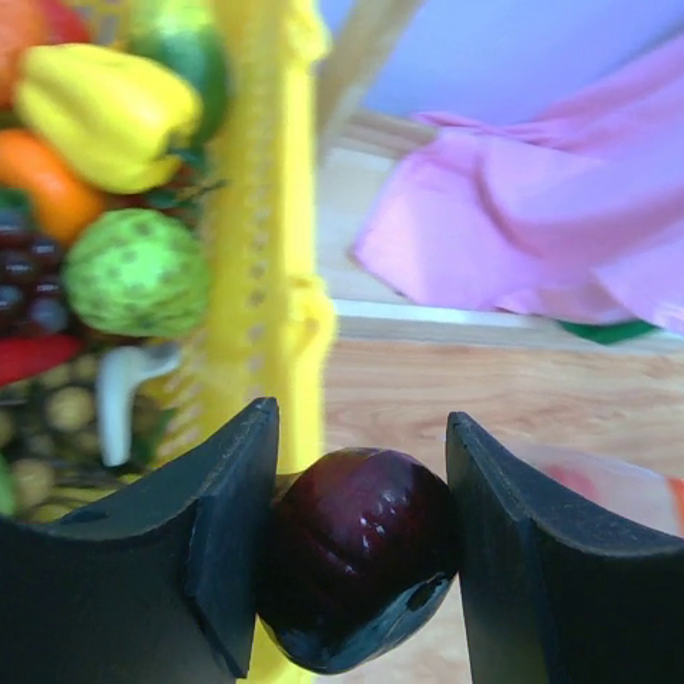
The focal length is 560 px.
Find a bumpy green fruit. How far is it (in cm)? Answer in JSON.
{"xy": [136, 278], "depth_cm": 29.7}
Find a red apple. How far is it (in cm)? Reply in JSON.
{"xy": [358, 569], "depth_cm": 10.9}
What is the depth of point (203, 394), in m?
0.322
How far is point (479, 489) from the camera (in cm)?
9.8
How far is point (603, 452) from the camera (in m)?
0.621
